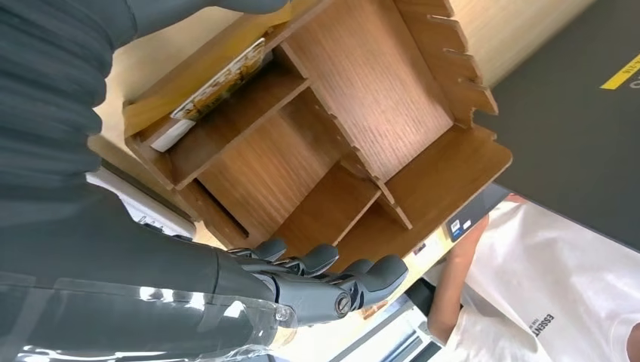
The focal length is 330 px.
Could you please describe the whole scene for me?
A dark robotic hand reaches in beside a brown wooden organizer with several compartments, which sits on a light wood-toned surface. A flat item with a yellow and dark pattern is tucked into one of the compartments. At the lower right, part of a person in a white shirt is visible.
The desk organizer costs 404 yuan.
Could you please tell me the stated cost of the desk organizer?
404 yuan
Is it the case that the surface at (x=460, y=185) is closer to the camera than the point at (x=220, y=84)? (yes/no)
No.
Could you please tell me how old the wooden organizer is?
Sorry, the photo can't show its age.
